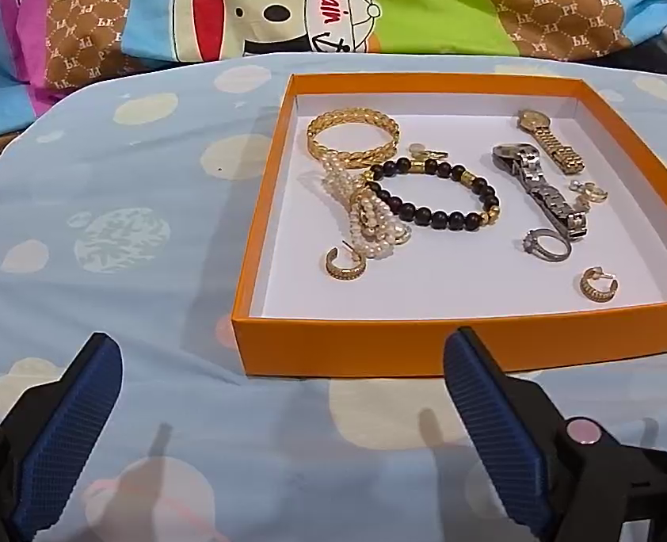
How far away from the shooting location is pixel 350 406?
0.550 ft

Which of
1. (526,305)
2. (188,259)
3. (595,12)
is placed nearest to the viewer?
(526,305)

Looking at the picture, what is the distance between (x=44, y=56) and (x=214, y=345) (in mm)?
469

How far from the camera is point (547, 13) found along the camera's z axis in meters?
0.434

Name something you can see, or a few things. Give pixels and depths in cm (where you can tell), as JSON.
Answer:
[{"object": "gold watch", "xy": [553, 143], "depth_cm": 28.1}, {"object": "silver ring", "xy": [549, 246]}, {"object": "pearl strand", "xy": [363, 218]}, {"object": "silver watch", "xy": [541, 190], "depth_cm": 24.3}, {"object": "black bead bracelet", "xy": [434, 194]}, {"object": "gold bangle", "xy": [351, 135]}]

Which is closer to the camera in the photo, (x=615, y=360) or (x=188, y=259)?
(x=615, y=360)

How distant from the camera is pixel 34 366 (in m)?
0.175

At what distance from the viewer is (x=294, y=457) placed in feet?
0.507

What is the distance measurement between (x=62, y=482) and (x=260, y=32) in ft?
1.477

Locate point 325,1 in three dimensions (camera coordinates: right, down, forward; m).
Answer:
(-0.003, -0.272, 0.443)

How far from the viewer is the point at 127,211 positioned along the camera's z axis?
249mm

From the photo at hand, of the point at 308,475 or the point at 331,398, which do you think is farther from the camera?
the point at 331,398

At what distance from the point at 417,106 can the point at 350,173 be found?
0.091 meters

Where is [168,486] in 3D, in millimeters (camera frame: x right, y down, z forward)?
(-52, 74, 145)

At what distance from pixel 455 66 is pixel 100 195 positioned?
0.991 ft

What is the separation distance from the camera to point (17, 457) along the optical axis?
0.063m

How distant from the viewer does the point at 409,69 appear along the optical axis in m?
0.375

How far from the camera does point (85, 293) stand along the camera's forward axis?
20.6 centimetres
